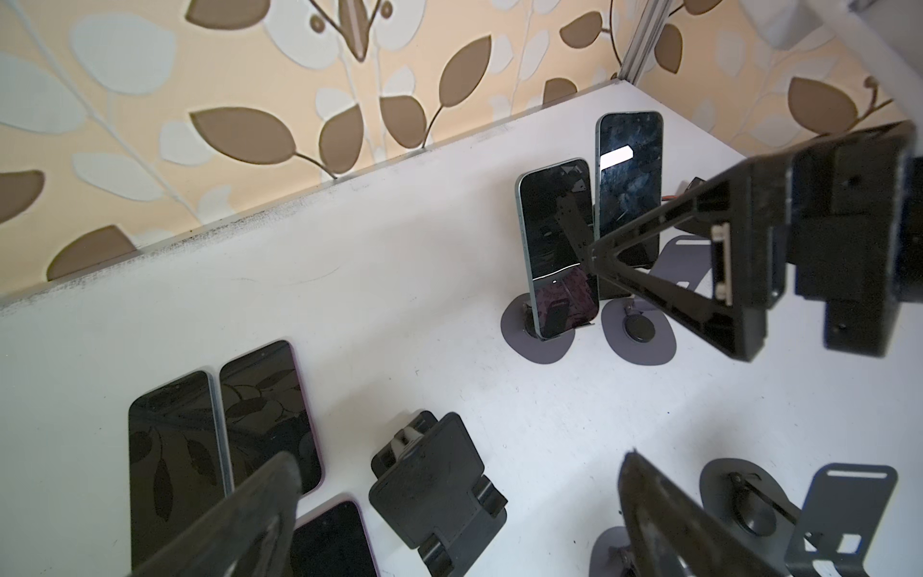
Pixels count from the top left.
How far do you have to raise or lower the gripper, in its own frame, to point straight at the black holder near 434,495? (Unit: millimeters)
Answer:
123 down
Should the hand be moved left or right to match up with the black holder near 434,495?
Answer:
left
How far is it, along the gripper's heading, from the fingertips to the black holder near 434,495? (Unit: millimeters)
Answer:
69
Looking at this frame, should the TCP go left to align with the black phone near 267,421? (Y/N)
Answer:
Y
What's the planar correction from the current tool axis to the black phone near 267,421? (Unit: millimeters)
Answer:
184 left, then 158 down
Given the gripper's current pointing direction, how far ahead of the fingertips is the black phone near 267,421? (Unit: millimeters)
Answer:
157
